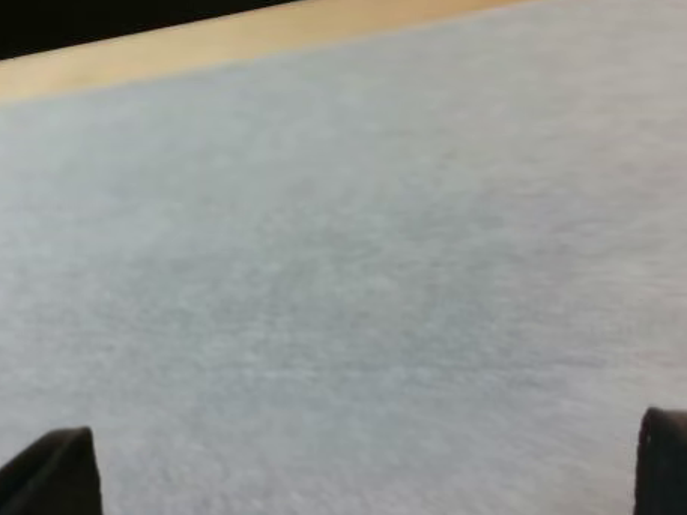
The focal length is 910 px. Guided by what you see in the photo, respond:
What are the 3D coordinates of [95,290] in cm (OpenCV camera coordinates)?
(-11.9, 1.6, 43.5)

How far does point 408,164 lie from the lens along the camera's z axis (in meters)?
0.40

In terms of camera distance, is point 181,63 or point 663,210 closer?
point 663,210

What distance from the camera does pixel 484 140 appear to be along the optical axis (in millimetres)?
387

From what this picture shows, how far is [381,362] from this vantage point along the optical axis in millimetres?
346

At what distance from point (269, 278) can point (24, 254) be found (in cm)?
15.6

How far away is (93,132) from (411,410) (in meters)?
0.27

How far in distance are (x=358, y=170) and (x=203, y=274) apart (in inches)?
3.30

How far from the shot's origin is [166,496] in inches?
13.87

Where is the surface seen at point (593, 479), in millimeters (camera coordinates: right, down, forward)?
(78, 70, 290)

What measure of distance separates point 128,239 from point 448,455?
0.21 metres

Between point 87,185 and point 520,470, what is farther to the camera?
point 87,185

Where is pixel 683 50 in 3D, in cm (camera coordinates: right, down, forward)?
(13.3, -8.1, 36.9)

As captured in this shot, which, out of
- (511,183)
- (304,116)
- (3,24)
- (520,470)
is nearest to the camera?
(520,470)

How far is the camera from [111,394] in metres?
0.39

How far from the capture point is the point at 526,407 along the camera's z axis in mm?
313

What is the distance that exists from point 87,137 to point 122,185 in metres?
0.05

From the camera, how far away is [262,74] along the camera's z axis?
0.47 m

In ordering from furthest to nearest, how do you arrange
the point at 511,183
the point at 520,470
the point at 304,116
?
the point at 304,116
the point at 511,183
the point at 520,470

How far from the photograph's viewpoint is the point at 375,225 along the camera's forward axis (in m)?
0.39

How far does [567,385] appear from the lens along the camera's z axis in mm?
311

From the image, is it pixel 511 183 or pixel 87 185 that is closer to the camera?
pixel 511 183

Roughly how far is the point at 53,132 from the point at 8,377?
0.16m
